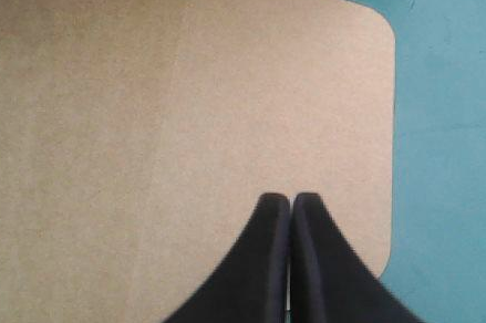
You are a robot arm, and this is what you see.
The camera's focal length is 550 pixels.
[request] For alignment with the box lid at column 95, row 92, would you move the gripper left or right? Reply in plain English.
[reply] Should be left.
[request] How far forward is the box lid at column 95, row 92, measured from the fingertips along where the gripper points? Give it in cm. Reply in plain English.
[reply] That'd be 12.5 centimeters.
